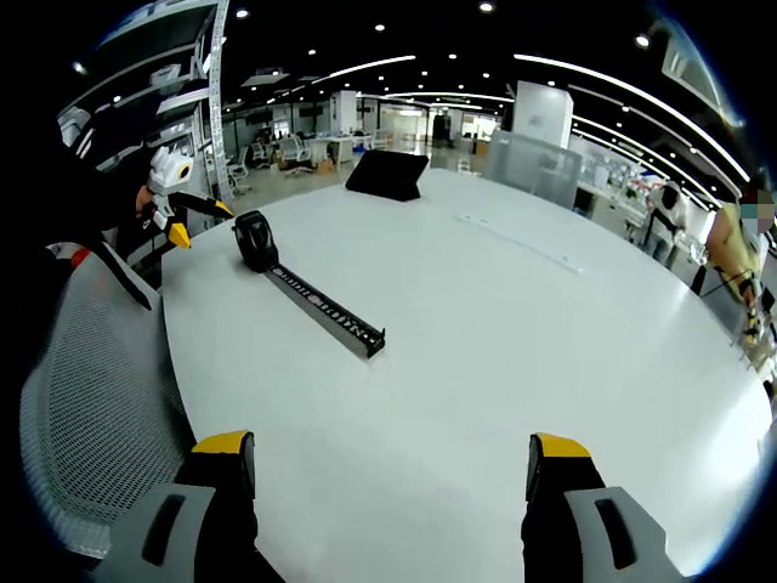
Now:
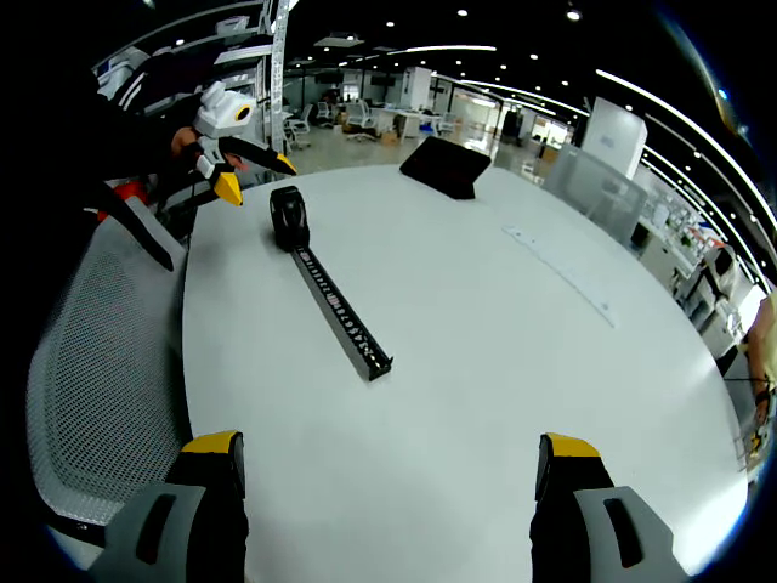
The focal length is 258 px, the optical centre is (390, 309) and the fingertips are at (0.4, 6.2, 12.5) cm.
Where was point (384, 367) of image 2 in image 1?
[379, 342]
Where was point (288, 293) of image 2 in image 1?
[268, 305]
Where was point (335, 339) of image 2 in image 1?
[324, 330]
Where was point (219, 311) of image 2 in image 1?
[203, 333]
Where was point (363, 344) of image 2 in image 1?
[353, 327]
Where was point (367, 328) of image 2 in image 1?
[353, 314]
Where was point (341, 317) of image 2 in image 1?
[327, 311]
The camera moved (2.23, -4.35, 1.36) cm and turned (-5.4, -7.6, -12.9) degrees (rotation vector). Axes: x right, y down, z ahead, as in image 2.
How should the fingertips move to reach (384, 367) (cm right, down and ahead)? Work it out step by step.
Match in image 1: (379, 342)
Lens distortion: small
Corrected for the turn = (379, 342) rotated by (5.4, 7.6, 12.9) degrees = (409, 318)
Disparity in y = 318 - 367 = -49 px
Pixels from centre = 318 - 309 = 9 px
Depth = (focal length * move down - pixels from centre * move ahead) / disparity = (258 * (-4.35) - 9 * 1.36) / (-49) = (-1122.3 - 12.24) / (-49) = -1134.54 / (-49) = 23.2 cm
Right of the camera = (x - centre x) * depth / focal length = (384 - 390) * 23.2 / 258 = -0.5 cm
Down from the camera = (y - centre y) * depth / focal length = (367 - 309) * 23.2 / 258 = 5.2 cm
From the fingertips = (right, down, depth) - fingertips = (-0.5, 5.2, 23.2) - (0.4, 6.2, 12.5) = (-0.9, -1.0, 10.7) cm
Between the fingers? no
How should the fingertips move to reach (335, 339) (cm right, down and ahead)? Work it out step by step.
Match in image 1: (324, 330)
Lens distortion: small
Corrected for the turn = (324, 330) rotated by (5.4, 7.6, 12.9) degrees = (359, 295)
Disparity in y = 295 - 339 = -44 px
Pixels from centre = 295 - 309 = -14 px
Depth = (focal length * move down - pixels from centre * move ahead) / disparity = (258 * (-4.35) - (-14) * 1.36) / (-44) = (-1122.3 - (-19.04)) / (-44) = -1103.26 / (-44) = 25.1 cm
Right of the camera = (x - centre x) * depth / focal length = (335 - 390) * 25.1 / 258 = -5.4 cm
Down from the camera = (y - centre y) * depth / focal length = (339 - 309) * 25.1 / 258 = 2.9 cm
From the fingertips = (right, down, depth) - fingertips = (-5.4, 2.9, 25.1) - (0.4, 6.2, 12.5) = (-5.8, -3.3, 12.6) cm
Between the fingers? no
